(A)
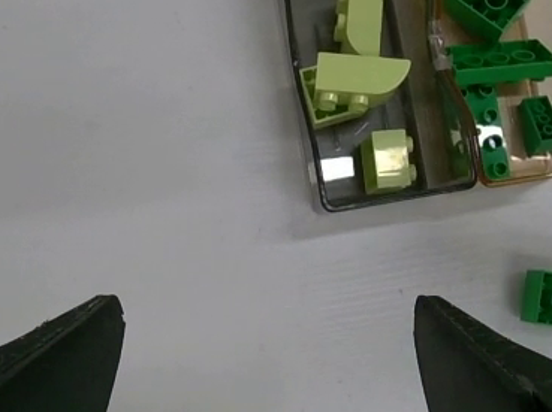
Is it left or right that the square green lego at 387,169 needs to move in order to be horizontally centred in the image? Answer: left
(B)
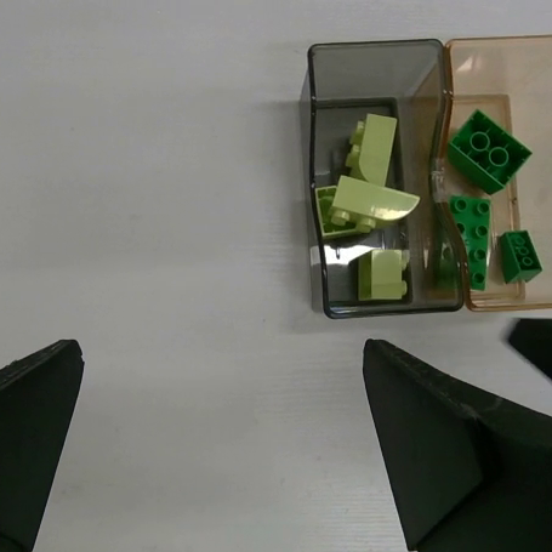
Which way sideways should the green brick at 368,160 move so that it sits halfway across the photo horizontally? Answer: left
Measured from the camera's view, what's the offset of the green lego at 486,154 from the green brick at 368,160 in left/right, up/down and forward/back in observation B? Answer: 8.3cm right, 0.9cm up and 1.4cm forward
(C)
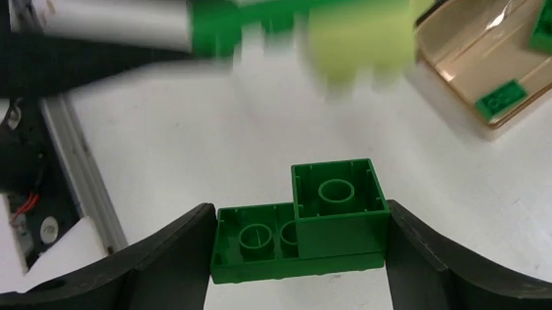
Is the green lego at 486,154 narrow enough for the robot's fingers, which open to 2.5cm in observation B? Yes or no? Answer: no
